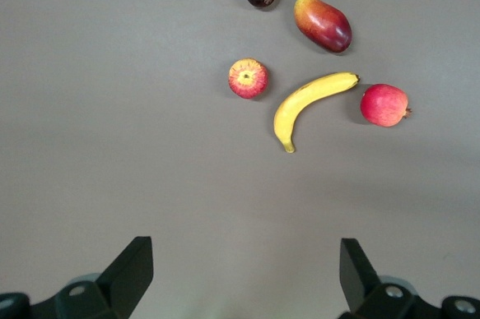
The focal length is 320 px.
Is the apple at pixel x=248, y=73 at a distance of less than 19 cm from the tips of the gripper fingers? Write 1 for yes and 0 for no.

0

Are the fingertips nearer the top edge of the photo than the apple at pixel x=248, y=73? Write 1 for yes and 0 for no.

0

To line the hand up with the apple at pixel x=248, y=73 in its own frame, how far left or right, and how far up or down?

left 2.1 cm and up 13.3 cm

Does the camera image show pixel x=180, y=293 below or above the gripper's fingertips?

below

